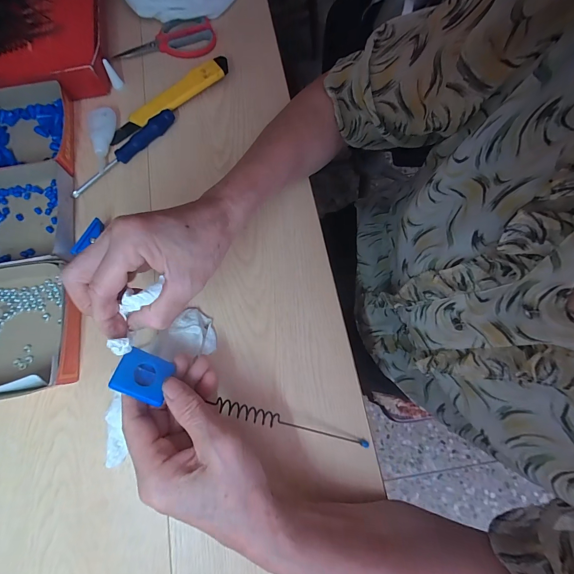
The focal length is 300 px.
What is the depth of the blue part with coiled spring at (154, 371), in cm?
26.5
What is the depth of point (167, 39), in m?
0.423
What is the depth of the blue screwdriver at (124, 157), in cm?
36.9
